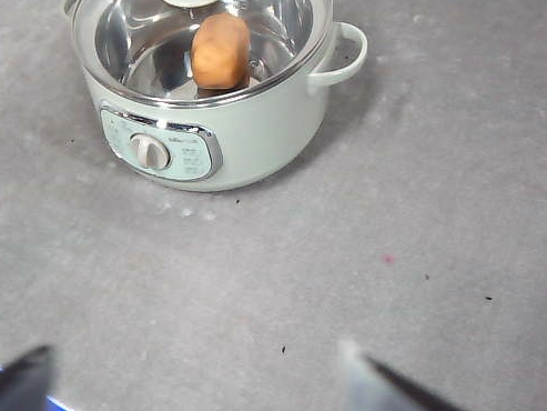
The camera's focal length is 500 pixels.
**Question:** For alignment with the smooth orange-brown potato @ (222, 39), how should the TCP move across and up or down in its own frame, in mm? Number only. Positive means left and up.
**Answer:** -16, 96

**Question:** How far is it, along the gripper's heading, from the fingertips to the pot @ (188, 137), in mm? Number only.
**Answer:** 322

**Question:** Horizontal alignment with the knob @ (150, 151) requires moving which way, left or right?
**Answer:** left

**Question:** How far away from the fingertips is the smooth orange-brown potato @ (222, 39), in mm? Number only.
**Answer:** 431

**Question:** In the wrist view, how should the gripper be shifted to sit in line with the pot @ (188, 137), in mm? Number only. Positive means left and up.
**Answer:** 16, 16

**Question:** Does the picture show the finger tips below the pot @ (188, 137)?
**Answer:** Yes.

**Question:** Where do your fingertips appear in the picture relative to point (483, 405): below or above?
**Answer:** Above.

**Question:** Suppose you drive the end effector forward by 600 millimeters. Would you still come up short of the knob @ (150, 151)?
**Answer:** No.

